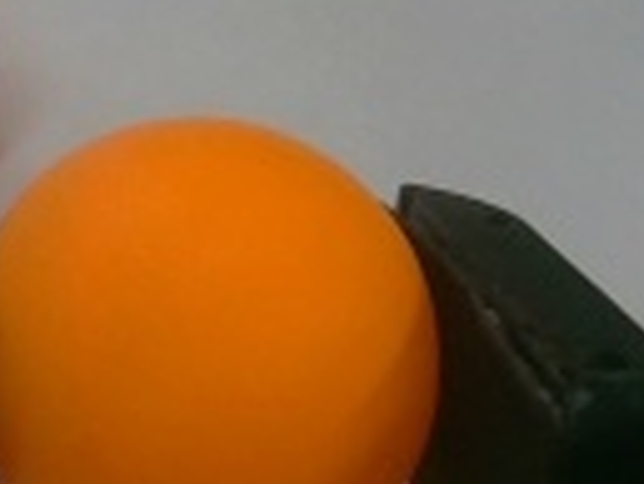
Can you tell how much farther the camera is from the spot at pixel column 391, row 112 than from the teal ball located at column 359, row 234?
Not found
Say the depth of the held ball located at column 197, row 356.
68 millimeters
